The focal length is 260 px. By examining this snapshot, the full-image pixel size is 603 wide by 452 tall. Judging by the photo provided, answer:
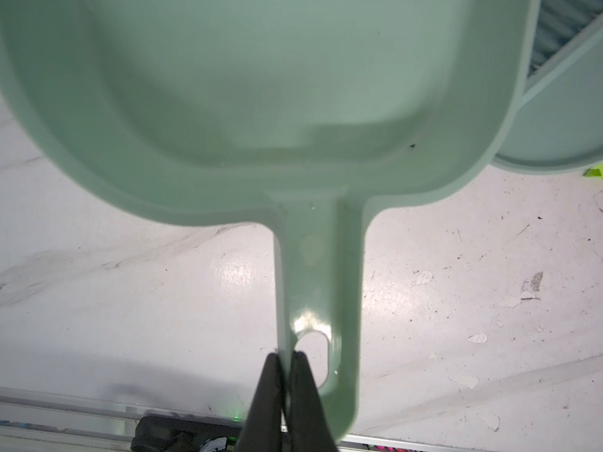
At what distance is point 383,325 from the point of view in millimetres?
258

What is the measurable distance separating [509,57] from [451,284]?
20.5 cm

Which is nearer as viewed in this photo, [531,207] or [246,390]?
[531,207]

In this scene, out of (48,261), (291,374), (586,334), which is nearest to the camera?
(291,374)

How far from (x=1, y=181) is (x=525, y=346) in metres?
0.500

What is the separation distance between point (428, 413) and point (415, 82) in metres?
0.310

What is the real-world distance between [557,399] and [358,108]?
0.368m

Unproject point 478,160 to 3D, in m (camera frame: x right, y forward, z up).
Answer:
(0.057, 0.088, 0.020)

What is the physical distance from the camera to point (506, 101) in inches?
3.46

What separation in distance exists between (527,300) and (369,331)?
14.9 centimetres

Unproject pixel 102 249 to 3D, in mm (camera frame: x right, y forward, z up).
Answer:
(-180, 228, -20)

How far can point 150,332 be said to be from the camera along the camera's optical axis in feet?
0.819

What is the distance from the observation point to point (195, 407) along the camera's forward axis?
27.3 centimetres

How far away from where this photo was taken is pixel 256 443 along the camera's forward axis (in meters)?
0.060

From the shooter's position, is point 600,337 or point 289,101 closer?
point 289,101

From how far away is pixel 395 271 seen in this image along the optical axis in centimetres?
24.5

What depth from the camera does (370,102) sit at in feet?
0.340

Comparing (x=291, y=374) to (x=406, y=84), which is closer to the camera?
(x=291, y=374)

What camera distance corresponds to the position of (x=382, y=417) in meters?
0.285

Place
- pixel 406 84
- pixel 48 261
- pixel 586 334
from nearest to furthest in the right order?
pixel 406 84 → pixel 48 261 → pixel 586 334

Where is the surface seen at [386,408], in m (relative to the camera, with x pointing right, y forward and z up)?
(0.087, 0.282, -0.177)

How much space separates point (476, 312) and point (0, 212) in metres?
0.440

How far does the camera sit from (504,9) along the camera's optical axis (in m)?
0.088
